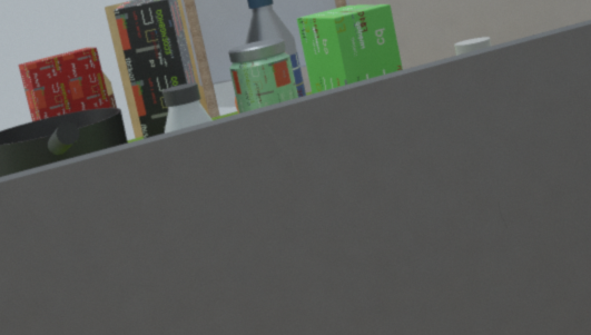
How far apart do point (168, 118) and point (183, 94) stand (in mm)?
26

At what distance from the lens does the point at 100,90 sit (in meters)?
1.56

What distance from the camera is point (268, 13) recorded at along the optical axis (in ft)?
4.77

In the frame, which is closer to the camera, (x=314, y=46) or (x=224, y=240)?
(x=224, y=240)

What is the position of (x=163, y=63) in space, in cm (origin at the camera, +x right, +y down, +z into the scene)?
(-14.6, -11.4, 135.6)

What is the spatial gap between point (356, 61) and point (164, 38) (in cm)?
25.7

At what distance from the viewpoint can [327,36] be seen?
1211 millimetres

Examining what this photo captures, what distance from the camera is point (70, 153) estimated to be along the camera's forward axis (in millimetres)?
1332

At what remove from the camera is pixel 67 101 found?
1.54 metres

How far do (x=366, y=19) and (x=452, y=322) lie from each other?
402 mm

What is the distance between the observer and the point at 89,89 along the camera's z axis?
1551 millimetres

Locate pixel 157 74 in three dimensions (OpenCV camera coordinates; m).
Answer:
(-0.152, -0.103, 1.358)

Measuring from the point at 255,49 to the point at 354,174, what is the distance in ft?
1.76

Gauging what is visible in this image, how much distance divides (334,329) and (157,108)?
1.868ft

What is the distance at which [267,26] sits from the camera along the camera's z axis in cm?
144.9

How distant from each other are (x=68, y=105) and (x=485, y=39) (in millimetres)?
668

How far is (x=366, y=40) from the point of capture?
1200 mm

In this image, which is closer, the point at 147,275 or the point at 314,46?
the point at 147,275

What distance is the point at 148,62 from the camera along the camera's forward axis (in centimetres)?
135.5

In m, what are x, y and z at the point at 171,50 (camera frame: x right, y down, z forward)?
(-0.136, -0.129, 1.354)
